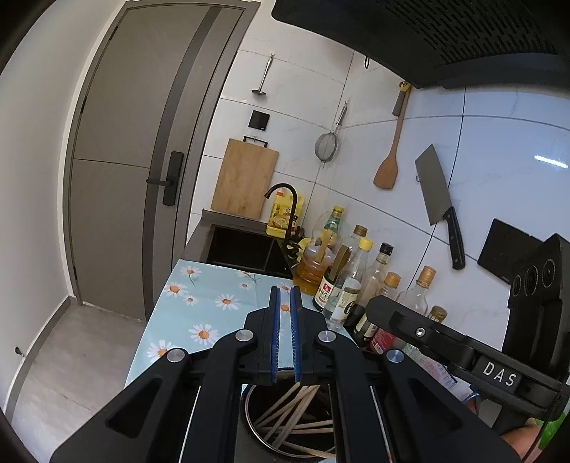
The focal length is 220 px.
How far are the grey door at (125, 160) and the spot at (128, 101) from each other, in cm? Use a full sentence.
distance from the grey door at (125, 160) to the spot at (128, 101) is roughly 33.6 cm
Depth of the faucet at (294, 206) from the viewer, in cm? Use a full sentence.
Measured from the camera, the faucet at (294, 206) is 99.2 cm away.
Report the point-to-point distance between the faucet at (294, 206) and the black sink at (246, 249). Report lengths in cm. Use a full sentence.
Going straight from the faucet at (294, 206) to the black sink at (246, 249) covers 32.4 cm.
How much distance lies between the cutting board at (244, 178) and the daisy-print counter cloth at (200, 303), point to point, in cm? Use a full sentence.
The segment joining the cutting board at (244, 178) and the daisy-print counter cloth at (200, 303) has a length of 71.2 cm.
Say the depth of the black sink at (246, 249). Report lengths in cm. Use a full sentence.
Relative to the camera, the black sink at (246, 249) sits at a depth of 108.9 cm.
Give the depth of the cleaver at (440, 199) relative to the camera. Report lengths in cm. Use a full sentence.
From the lens, the cleaver at (440, 199) is about 38.1 cm away.
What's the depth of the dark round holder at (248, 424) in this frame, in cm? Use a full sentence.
By my estimate, the dark round holder at (248, 424) is 12.6 cm from the camera.
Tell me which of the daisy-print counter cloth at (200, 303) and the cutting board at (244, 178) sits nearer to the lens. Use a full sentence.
Comparing how far the daisy-print counter cloth at (200, 303) and the cutting board at (244, 178) are from the camera, the nearer is the daisy-print counter cloth.
